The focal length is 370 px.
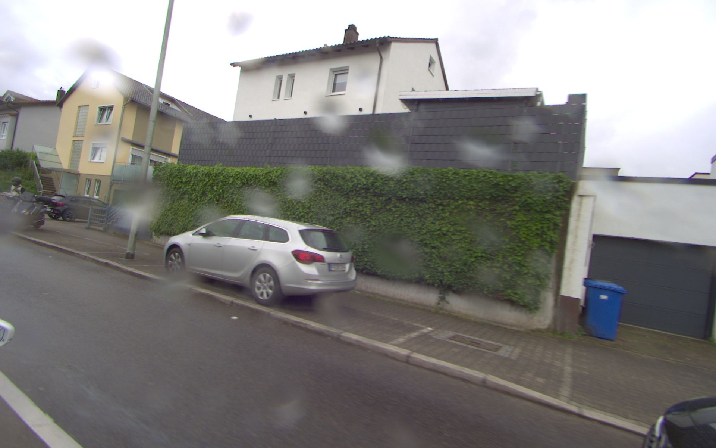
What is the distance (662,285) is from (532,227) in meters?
4.57

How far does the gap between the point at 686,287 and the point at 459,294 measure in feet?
18.4

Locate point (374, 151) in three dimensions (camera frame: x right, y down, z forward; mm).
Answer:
(393, -2161, 9994)

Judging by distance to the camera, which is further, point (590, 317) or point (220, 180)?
point (220, 180)

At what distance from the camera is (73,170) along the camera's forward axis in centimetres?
2863

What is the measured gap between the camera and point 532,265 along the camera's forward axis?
7.25 m

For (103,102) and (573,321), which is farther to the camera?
(103,102)

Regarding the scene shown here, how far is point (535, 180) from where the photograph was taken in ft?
24.4

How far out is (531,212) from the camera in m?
7.39

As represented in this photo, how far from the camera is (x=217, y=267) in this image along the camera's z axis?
7064 mm

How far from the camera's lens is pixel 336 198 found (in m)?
9.72

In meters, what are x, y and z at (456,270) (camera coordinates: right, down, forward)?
(2.11, 0.75, 7.99)

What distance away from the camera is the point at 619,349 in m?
6.62

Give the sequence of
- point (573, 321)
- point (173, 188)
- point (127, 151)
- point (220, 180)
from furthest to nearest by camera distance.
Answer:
1. point (127, 151)
2. point (173, 188)
3. point (220, 180)
4. point (573, 321)

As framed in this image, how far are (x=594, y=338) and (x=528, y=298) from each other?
148cm

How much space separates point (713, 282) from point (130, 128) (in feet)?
107

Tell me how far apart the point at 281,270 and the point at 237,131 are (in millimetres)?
8586

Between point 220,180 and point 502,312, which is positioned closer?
point 502,312

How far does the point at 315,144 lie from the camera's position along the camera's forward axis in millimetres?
11060

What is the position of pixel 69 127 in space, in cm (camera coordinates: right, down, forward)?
(-2411, -851, 3059)

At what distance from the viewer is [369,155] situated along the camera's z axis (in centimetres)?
1008

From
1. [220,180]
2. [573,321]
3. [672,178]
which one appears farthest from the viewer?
[220,180]

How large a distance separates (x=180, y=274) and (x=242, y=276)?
1.85 m
